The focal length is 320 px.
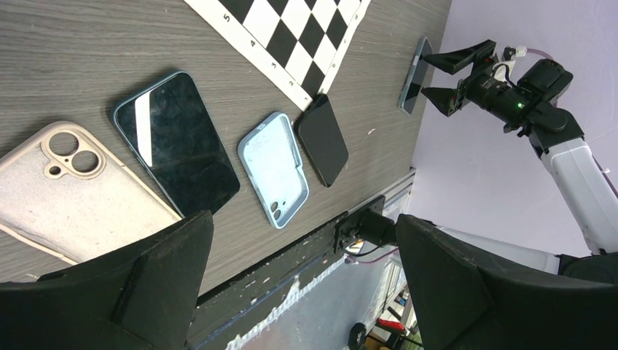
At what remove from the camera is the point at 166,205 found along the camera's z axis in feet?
0.913

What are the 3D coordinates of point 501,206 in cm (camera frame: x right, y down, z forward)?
(48.1, 7.7, 78.3)

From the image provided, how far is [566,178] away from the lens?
50.3 cm

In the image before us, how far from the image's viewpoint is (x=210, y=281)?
0.369 m

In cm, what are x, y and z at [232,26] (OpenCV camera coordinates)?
(-6.9, -13.5, 28.2)

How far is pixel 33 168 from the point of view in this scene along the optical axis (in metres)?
0.199

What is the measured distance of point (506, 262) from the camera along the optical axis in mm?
86

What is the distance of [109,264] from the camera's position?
0.270 ft

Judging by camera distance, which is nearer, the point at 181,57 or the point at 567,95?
the point at 181,57

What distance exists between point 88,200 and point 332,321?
0.651 m

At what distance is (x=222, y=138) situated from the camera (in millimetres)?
316

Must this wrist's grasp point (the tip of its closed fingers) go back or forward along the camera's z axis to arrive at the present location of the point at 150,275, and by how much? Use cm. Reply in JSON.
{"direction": "back", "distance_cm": 6.0}

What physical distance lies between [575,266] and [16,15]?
658 mm

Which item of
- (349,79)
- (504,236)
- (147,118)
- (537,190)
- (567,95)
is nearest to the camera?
(147,118)

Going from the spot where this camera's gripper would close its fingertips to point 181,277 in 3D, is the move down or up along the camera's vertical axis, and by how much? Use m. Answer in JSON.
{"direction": "down", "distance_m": 0.018}

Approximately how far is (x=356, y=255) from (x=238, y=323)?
0.330m

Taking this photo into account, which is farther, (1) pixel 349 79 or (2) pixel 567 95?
(2) pixel 567 95

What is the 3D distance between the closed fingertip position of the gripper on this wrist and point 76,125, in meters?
0.171

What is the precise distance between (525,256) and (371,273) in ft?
1.409

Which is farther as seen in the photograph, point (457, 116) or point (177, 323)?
point (457, 116)

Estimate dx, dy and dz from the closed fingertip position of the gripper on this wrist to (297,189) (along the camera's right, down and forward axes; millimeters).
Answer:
(-13, 1, 297)

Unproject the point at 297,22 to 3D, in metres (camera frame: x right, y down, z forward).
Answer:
(-0.012, -0.169, 0.344)

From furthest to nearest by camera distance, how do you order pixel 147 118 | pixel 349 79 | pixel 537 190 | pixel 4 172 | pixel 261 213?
pixel 537 190 → pixel 349 79 → pixel 261 213 → pixel 147 118 → pixel 4 172

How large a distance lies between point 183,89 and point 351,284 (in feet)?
2.121

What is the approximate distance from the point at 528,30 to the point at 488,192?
0.374 meters

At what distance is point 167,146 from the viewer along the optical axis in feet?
0.864

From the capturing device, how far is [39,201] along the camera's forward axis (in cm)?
20.7
